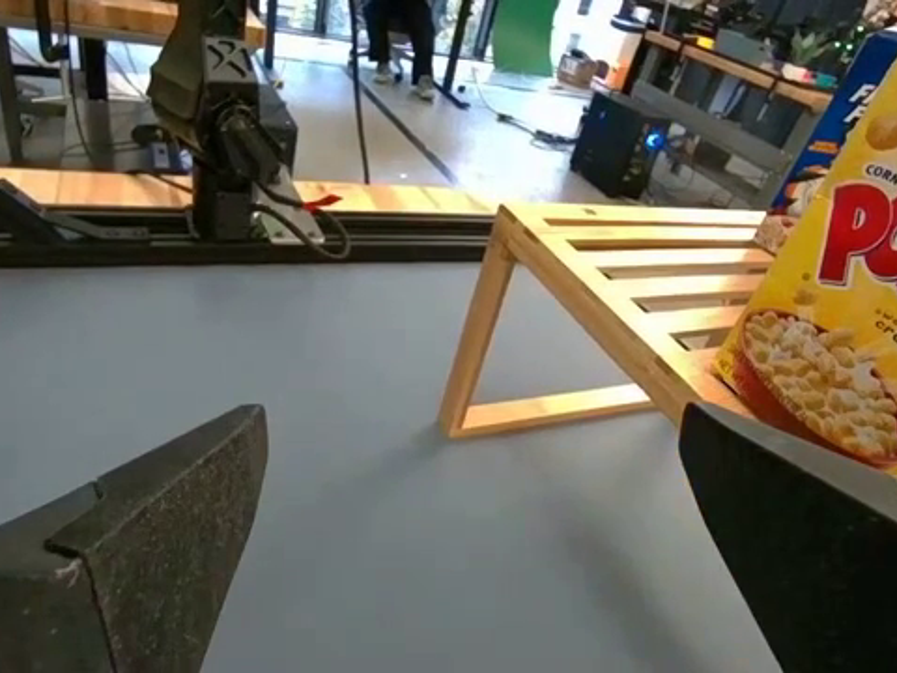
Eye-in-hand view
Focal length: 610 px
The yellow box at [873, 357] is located 13.7 centimetres from the end effector's fingertips.
